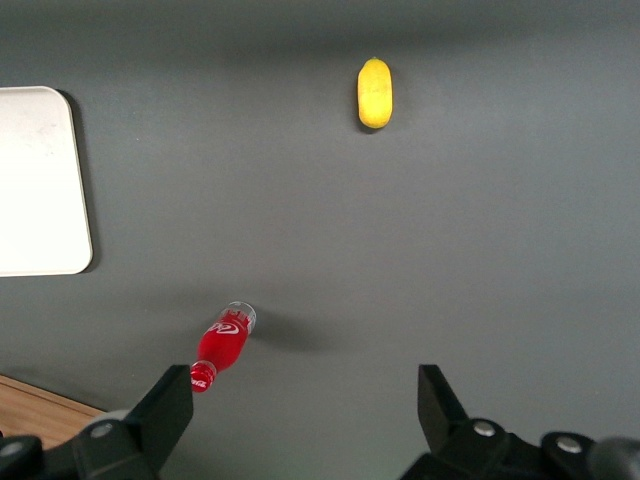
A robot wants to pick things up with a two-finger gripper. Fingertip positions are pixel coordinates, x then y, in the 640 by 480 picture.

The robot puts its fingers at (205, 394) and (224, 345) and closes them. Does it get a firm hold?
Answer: Yes

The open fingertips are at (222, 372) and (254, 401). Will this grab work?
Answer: No

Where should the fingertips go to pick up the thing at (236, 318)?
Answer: [[184, 357], [237, 366]]

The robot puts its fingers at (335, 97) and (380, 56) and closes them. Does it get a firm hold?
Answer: No

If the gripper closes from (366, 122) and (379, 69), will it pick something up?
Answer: No

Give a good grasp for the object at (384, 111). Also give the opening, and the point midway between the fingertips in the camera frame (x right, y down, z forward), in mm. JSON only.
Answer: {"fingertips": [[349, 96], [396, 94]], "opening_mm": 63, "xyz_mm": [66, -197, 523]}

